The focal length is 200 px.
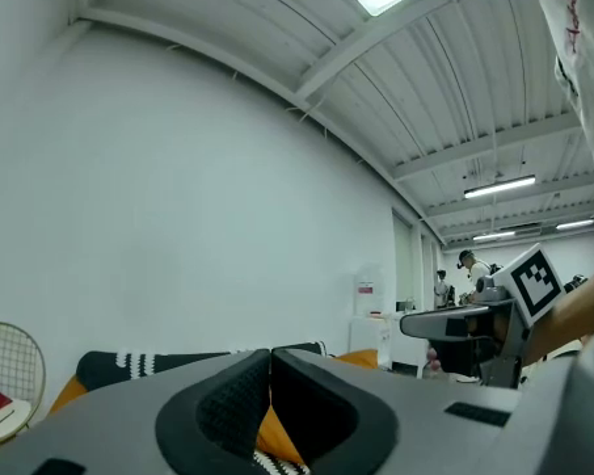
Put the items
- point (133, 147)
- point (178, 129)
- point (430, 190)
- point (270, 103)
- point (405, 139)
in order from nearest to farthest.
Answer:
point (133, 147)
point (178, 129)
point (270, 103)
point (405, 139)
point (430, 190)

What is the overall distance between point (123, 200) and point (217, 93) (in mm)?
1061

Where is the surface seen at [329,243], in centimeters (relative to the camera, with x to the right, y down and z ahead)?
(29.2, 5.1, 175.3)

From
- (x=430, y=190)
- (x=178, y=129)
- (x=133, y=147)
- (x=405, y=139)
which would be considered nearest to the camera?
(x=133, y=147)

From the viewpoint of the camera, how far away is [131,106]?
0.80 metres

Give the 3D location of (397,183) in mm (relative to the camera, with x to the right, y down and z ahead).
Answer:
(1515, -814, 2814)

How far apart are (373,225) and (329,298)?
122.3cm

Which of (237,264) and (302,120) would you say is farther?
(302,120)

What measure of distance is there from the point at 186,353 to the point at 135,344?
264 millimetres

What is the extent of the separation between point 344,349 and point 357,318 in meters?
0.32

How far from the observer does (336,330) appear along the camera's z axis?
1.63 m

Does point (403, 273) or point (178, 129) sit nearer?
point (178, 129)

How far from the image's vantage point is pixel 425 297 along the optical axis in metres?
3.90

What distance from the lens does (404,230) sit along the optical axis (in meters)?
3.77

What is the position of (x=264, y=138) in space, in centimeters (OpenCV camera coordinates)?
(-24.2, -78.8, 146.2)

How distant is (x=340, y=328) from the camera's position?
166.4 centimetres

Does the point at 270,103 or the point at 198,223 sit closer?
the point at 198,223

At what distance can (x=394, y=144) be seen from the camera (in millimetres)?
2322

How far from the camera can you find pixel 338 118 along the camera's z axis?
1965 mm

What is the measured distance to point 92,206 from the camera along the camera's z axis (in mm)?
631

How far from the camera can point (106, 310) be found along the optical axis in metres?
0.61

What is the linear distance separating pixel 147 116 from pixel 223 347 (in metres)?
1.44

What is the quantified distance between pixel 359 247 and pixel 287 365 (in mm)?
2121
